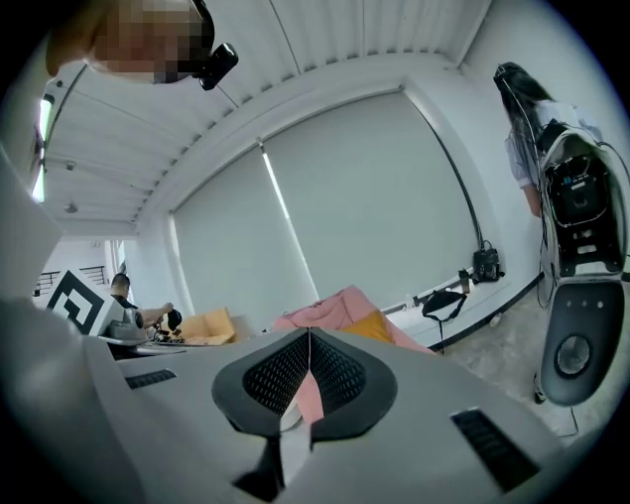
Find the real distance, not the image one, between the spot at 358,149 and the spot at 340,278. In m, please. Just the number.
1.2

which is deeper the spot at 382,201 or the spot at 279,263
spot at 279,263

The spot at 268,319 or the spot at 358,149: which one is farther away from the camera?
spot at 268,319

Not the pixel distance, the real one: how far is the spot at 268,319 from the spot at 382,201? In m, please. Just the number.
1.5

